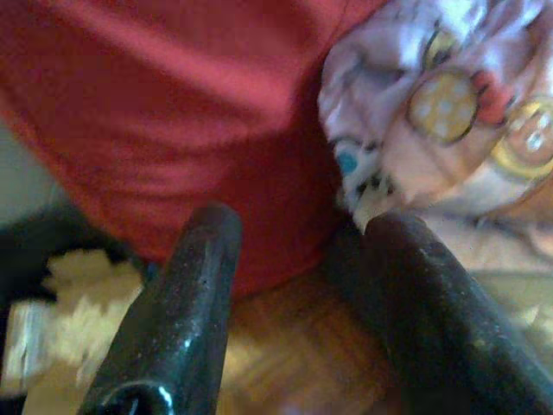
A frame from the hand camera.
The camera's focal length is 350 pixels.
1. Depth of the spot at pixel (93, 174) from the viewer in centimetres?
32.4cm
2. The spot at pixel (473, 259) is how far from the spot at pixel (136, 92) in centimetres?
33.7cm
3. Say the depth of the spot at pixel (136, 92). Report lengths in centimetres.
23.9cm
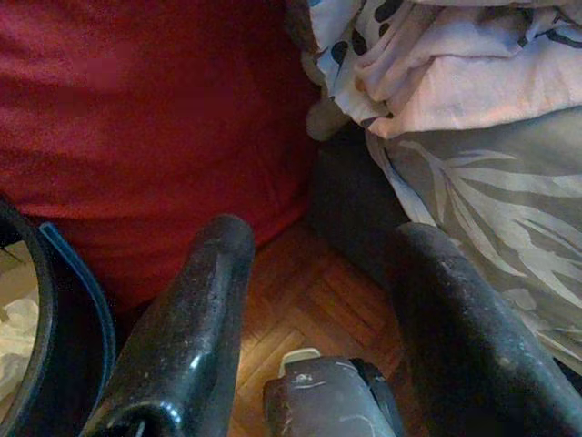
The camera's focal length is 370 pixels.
4. Depth of the spot at pixel (177, 280) from the viewer in centimetres?
7.0cm
5. The spot at pixel (177, 280) is how far from the spot at pixel (99, 98) in centimetres?
27.2cm
6. Say the depth of the spot at pixel (27, 110). Report lengths in centimetres.
26.2cm
